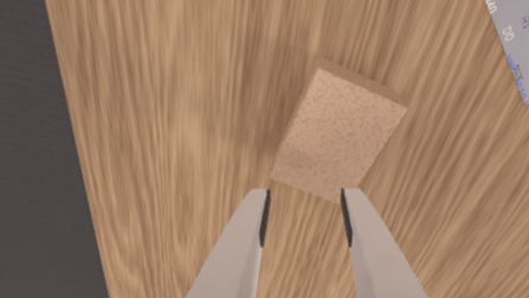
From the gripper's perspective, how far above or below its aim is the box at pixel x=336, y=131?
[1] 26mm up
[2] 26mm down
[1] 26mm up
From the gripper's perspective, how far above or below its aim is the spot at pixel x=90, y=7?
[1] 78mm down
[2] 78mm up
[2] 78mm up
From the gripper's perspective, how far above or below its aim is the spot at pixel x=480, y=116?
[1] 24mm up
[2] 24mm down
[1] 24mm up
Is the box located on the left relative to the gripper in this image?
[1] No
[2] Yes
[1] No
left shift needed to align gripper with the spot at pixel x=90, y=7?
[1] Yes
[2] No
[1] Yes
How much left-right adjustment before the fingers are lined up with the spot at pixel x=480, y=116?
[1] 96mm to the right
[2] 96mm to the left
[1] 96mm to the right
